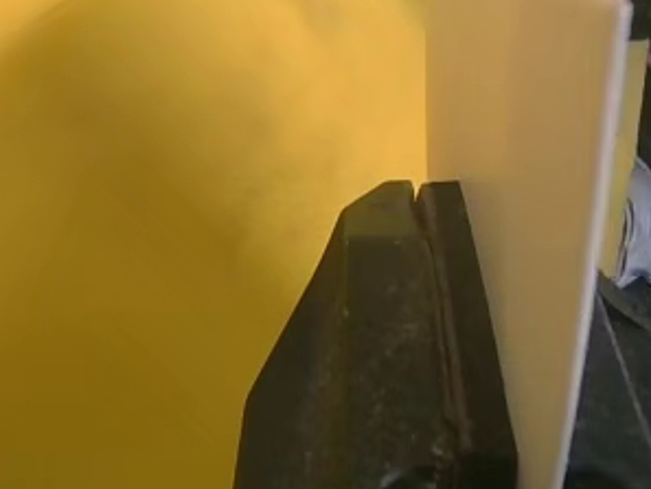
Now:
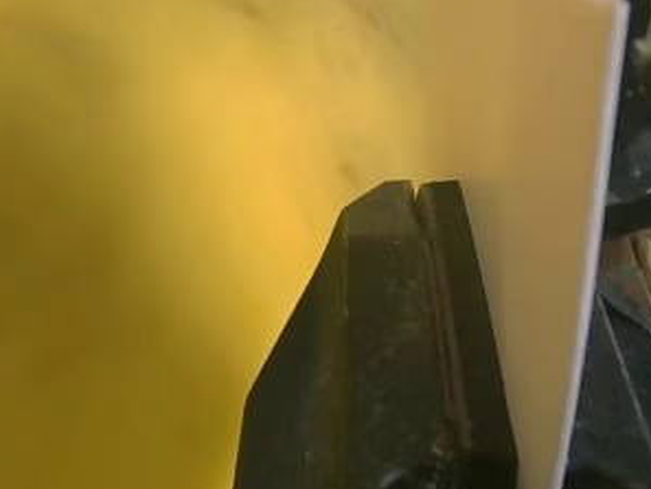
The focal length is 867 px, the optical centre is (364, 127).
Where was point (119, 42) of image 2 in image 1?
out of view
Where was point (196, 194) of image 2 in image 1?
[394, 118]
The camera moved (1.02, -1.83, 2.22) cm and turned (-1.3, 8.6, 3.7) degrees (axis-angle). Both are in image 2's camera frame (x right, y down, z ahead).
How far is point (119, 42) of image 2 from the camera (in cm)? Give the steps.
In image 1: out of view, so can't triangulate
Depth ≈ 16.9 cm
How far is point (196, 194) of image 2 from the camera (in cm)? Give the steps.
In image 1: (394, 118)
Lens distortion: small
Corrected for the turn = (394, 118) rotated by (1.3, -8.6, -3.7) degrees = (262, 100)
Parallax in y = 100 − 194 = -94 px
Pixels from centre = 100 − 127 = -27 px
Depth = (focal length × move down − pixels from centre × move ahead) ÷ parallax = (867 × (-1.83) − (-27) × 2.22) ÷ (-94) = (-1586.61 − (-59.94)) ÷ (-94) = -1526.67 ÷ (-94) = 16.2 cm
